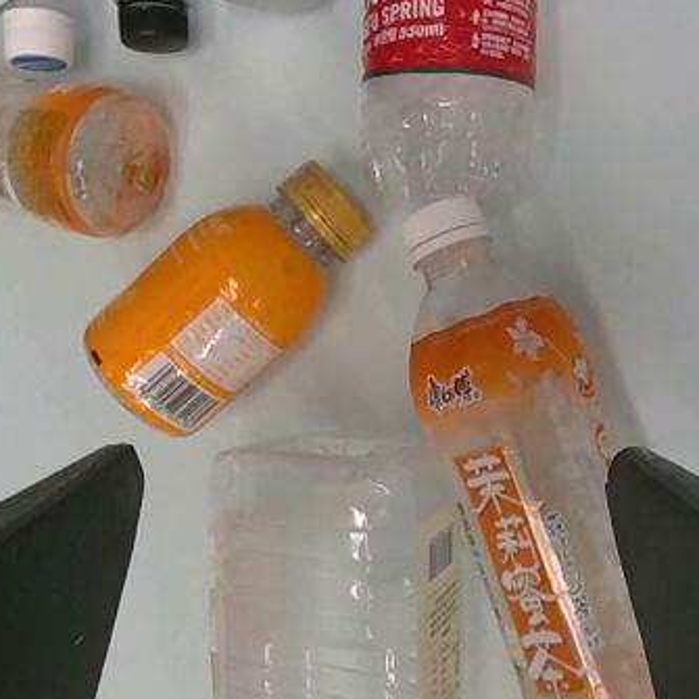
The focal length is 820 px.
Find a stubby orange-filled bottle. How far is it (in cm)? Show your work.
Location: (232, 295)
Edge pixels: (121, 401), (341, 191)
Span in the image = √((341 - 121)² + (401 - 191)²) = 304 px
Physical span ≈ 11.5 cm
Distance = focal length · physical span / span in the image = 820 · 11.5 / 304 = 31.0 cm
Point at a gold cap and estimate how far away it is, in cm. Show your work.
Location: (330, 207)
Edge pixels: (297, 172), (360, 244)
Span in the image = √((360 - 297)² + (244 - 172)²) = 96 px
Physical span ≈ 3.7 cm
Distance = focal length · physical span / span in the image = 820 · 3.7 / 96 = 31.6 cm
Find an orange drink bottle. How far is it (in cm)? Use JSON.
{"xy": [74, 155], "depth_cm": 33.0}
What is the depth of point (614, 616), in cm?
25.5
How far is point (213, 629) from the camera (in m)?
0.299
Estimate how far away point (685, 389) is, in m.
0.299
